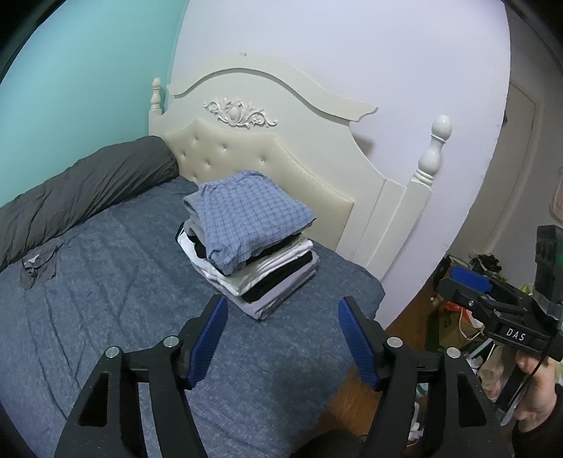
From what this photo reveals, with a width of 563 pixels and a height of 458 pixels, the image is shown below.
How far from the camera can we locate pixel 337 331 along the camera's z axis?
51.9 centimetres

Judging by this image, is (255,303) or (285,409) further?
(255,303)

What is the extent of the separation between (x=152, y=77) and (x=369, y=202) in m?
1.340

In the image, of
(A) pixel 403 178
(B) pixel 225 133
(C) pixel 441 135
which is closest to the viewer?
(C) pixel 441 135

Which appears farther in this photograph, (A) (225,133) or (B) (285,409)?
(A) (225,133)

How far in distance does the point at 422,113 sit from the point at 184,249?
82.8cm

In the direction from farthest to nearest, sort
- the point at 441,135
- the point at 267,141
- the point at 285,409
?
the point at 267,141 → the point at 441,135 → the point at 285,409

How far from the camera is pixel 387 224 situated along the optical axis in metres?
0.615

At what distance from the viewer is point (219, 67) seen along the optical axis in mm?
623

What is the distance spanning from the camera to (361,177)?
0.596 metres

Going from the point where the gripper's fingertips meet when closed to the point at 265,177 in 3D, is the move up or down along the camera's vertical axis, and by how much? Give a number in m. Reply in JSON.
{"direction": "up", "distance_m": 0.200}

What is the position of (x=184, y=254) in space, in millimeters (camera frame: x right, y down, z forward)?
(-327, 45, 661)

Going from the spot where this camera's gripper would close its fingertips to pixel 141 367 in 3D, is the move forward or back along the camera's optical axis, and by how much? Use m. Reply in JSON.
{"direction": "back", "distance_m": 0.069}

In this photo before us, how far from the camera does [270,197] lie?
1.612 feet

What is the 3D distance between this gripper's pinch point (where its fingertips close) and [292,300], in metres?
0.469

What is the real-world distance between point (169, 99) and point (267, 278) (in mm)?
1120

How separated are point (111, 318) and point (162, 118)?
1.065 meters

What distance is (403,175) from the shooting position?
0.601 m

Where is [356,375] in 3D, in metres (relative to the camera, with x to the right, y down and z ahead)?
(0.344, 0.640, 0.844)

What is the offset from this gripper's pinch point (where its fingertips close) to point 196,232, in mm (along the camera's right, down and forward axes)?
(-184, -51, 305)

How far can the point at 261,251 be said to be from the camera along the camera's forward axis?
43.3cm

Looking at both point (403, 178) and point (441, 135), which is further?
point (403, 178)

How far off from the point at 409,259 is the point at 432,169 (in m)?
0.356

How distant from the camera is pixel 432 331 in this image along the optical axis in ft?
3.419

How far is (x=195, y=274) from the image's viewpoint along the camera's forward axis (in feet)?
1.996

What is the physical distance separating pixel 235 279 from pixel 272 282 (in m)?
0.106

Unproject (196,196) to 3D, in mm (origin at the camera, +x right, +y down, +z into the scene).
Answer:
(-203, -101, 471)
